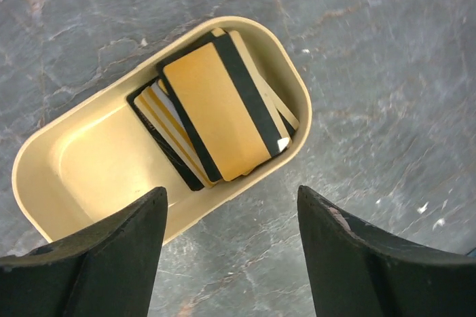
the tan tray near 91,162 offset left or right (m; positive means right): -0.103
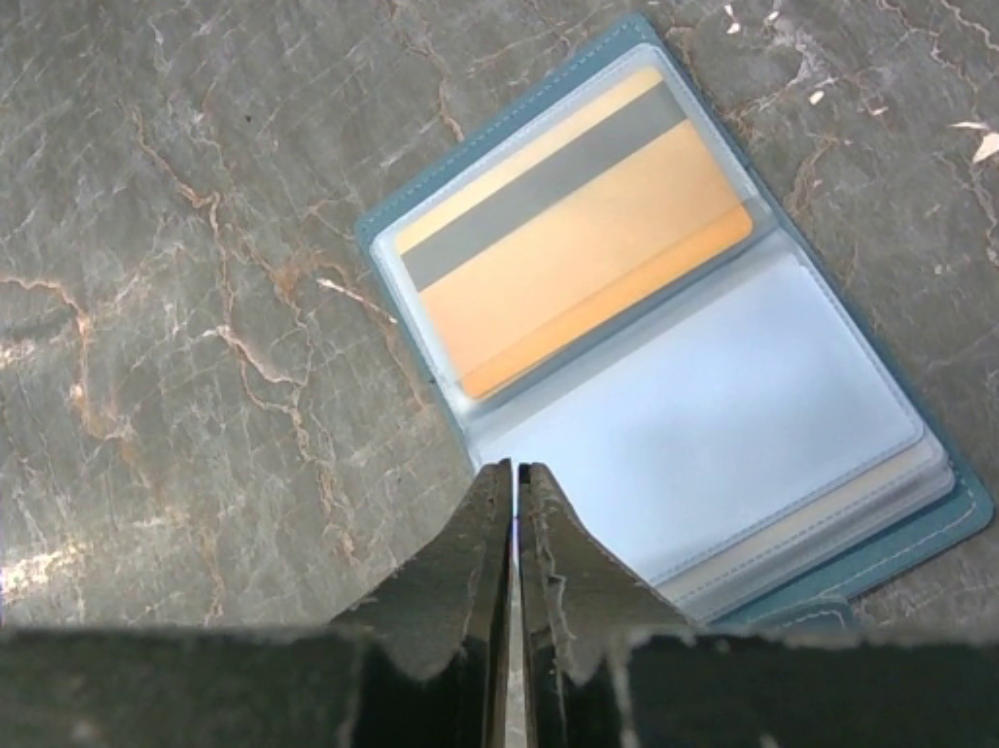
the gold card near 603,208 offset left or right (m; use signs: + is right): 0.022
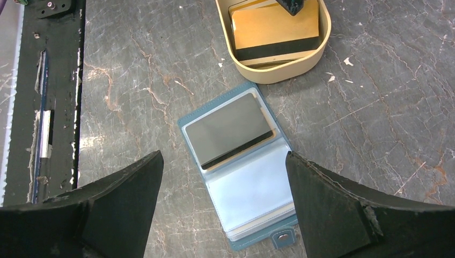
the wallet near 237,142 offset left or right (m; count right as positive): 0.014
